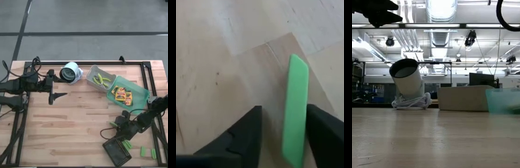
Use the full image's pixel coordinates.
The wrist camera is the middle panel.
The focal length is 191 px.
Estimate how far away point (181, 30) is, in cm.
13.7
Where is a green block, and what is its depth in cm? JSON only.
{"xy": [295, 118], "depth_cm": 10.0}
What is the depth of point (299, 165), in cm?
9.4
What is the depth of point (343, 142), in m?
0.066
